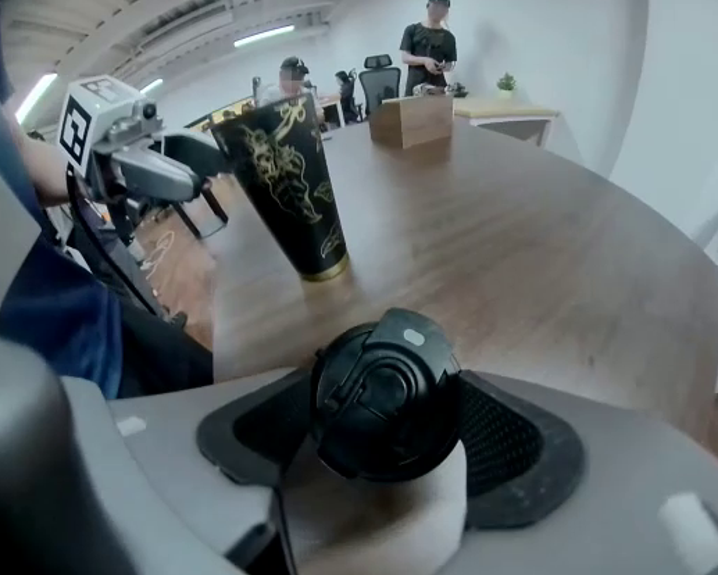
the point at (288, 318) depth (cm): 22
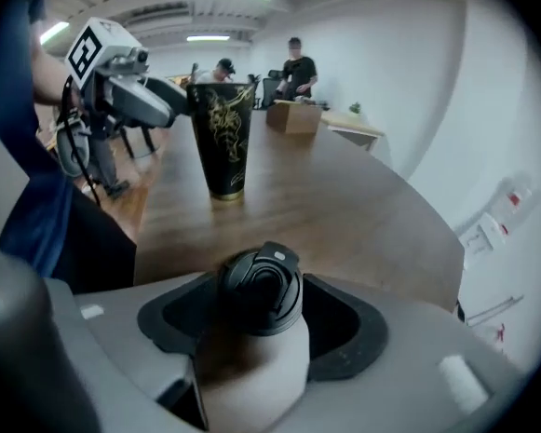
the point at (339, 157) depth (cm): 43
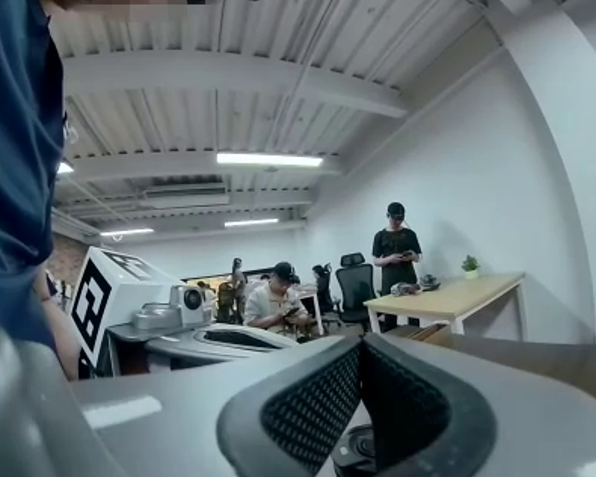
the point at (334, 120) depth (cm): 270
